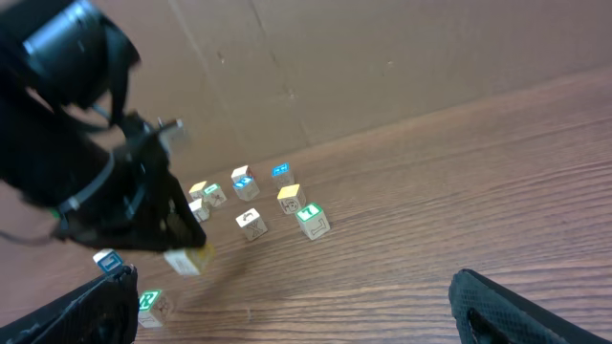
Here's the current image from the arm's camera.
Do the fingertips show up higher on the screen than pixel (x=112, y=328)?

yes

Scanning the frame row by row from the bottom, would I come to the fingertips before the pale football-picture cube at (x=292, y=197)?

yes

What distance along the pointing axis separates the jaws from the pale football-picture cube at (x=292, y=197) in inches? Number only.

12.4

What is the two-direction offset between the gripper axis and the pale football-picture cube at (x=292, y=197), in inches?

0.7 to the left; 5.8 down

